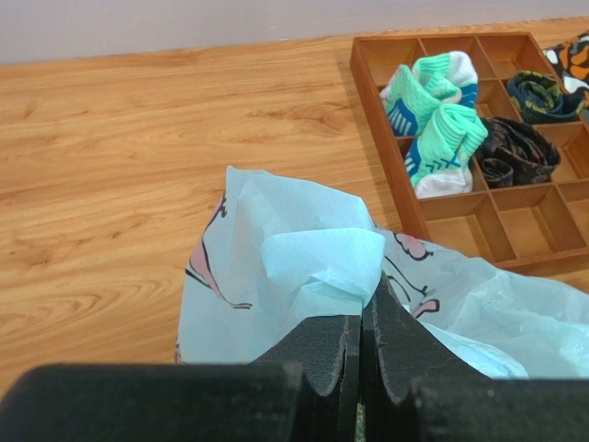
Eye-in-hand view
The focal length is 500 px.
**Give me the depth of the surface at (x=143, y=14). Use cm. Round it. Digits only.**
62

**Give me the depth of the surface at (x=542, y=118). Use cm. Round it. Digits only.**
57

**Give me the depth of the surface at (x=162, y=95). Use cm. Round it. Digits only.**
62

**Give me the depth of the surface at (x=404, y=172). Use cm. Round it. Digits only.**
52

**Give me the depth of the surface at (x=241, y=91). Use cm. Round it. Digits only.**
63

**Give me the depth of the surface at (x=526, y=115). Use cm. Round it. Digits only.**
57

